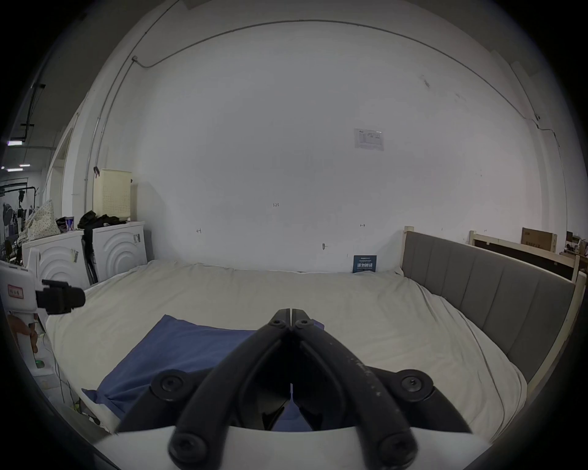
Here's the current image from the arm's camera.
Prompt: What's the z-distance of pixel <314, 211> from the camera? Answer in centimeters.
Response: Approx. 117.8 cm

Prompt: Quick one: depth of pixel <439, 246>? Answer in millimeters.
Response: Approx. 676 mm

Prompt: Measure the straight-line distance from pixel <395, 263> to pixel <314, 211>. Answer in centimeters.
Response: Approx. 74.1 cm

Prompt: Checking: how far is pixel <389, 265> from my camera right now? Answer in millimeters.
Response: Approx. 1180 mm

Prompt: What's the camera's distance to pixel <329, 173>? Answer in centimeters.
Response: Approx. 113.4 cm

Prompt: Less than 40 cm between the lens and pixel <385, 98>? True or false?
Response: False

